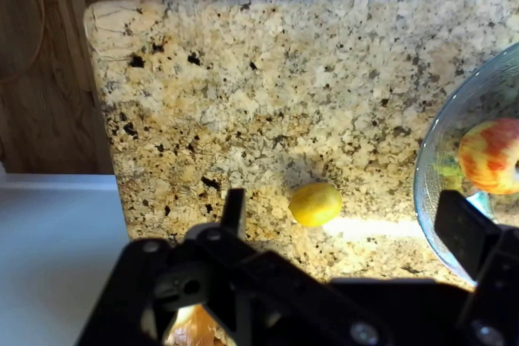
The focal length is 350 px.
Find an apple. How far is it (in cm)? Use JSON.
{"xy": [504, 148], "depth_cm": 35.3}
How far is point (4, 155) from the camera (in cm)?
171.1
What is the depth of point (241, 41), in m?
0.433
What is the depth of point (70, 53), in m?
1.467
